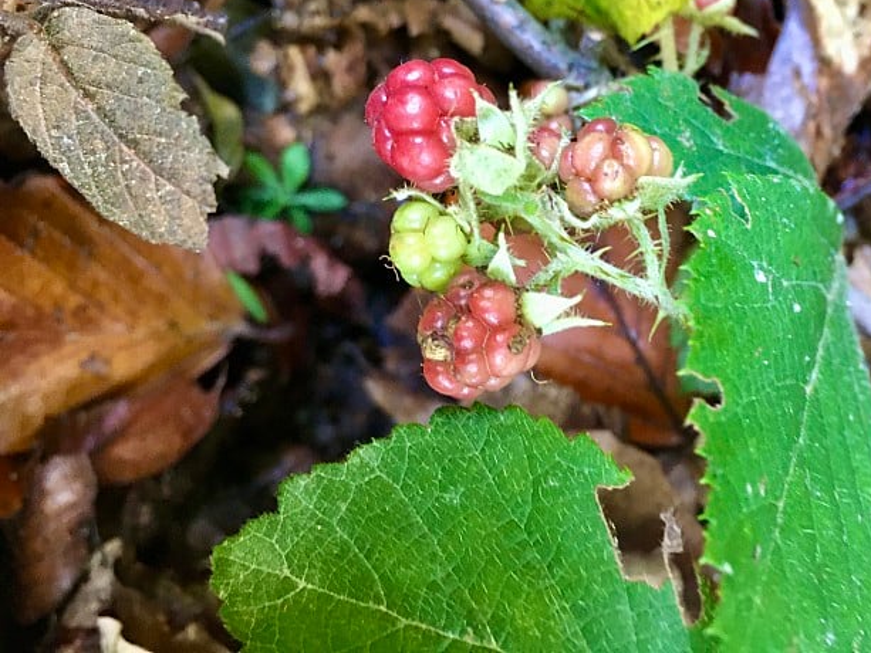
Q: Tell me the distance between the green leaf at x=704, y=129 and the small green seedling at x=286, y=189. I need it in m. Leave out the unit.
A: 0.058
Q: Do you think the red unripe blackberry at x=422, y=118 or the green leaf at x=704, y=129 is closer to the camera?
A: red unripe blackberry
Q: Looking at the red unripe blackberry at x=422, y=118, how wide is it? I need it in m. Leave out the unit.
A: 0.012
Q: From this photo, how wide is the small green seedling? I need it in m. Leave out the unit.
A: 0.014
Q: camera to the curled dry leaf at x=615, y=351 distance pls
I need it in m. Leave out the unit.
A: 0.194
